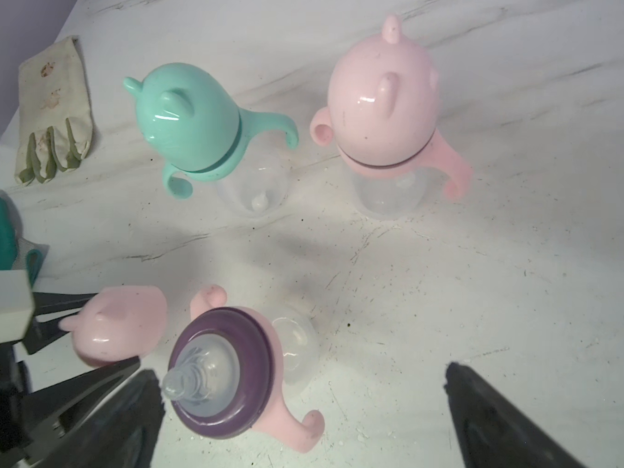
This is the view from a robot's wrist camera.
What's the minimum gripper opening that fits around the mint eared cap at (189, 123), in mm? About 66 millimeters.
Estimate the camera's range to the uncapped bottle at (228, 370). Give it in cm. About 17.4 centimeters.
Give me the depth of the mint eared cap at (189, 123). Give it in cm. About 20.6 centimeters.
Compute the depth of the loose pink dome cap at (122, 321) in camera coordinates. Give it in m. About 0.254 meters.
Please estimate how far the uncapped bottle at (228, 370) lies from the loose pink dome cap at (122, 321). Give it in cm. About 13.3 centimeters.
